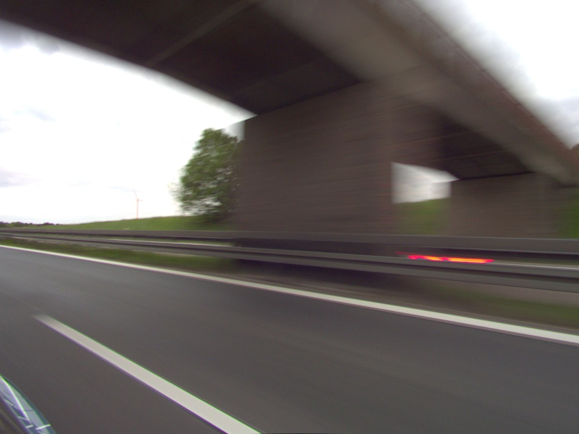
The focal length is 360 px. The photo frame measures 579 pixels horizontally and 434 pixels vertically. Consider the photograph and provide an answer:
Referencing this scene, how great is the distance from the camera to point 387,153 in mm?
7482

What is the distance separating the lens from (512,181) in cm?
1848

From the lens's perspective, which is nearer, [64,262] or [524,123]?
[64,262]

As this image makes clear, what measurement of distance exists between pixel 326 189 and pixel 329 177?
0.27 meters

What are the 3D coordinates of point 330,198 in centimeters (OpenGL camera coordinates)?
(97, 43, -844)

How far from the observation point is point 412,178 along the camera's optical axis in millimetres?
7739

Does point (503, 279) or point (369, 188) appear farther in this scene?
point (369, 188)

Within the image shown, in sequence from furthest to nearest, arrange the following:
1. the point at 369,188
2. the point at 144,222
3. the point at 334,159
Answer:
the point at 144,222
the point at 334,159
the point at 369,188

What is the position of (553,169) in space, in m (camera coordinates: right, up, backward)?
(12.97, 2.27, -17.32)

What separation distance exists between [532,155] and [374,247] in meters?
13.0

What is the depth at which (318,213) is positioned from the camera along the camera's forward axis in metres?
8.66

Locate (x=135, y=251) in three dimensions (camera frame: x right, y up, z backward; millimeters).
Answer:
(-6273, -1381, -14926)

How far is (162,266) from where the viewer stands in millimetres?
11567

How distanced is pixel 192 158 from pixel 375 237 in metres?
36.8

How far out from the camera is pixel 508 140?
16.1m

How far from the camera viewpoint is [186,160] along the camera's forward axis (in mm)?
43655

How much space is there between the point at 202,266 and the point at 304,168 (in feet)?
14.3

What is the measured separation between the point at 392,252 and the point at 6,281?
9.42 metres

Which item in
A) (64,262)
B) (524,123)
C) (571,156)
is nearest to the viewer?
(64,262)

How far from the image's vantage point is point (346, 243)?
808 centimetres

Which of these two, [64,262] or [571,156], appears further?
[571,156]

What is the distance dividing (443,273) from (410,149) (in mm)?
2968

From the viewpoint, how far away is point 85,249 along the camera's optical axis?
18.4 m
